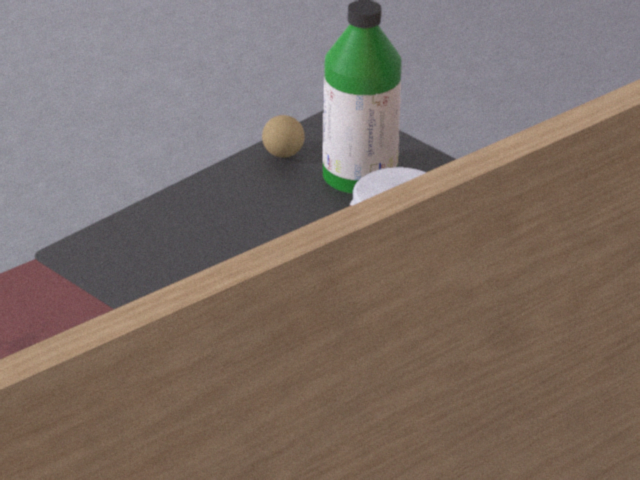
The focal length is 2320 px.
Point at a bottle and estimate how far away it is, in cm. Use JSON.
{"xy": [361, 100], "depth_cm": 208.1}
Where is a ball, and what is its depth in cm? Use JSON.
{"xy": [283, 136], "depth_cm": 216.1}
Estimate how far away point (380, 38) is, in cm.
207.5
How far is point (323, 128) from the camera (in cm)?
213.8
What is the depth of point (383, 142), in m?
2.112
